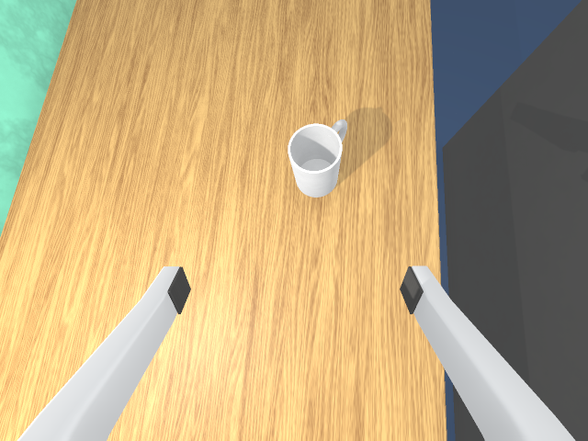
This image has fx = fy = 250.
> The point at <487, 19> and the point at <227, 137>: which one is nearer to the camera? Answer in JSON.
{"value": "point at <227, 137>"}
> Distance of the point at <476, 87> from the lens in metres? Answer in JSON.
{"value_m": 1.164}
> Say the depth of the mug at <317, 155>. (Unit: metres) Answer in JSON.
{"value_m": 0.383}
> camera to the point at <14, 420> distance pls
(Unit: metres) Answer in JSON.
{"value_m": 0.364}
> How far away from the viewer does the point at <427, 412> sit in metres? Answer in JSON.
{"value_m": 0.310}
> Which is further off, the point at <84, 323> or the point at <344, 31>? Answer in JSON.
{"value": "point at <344, 31>"}
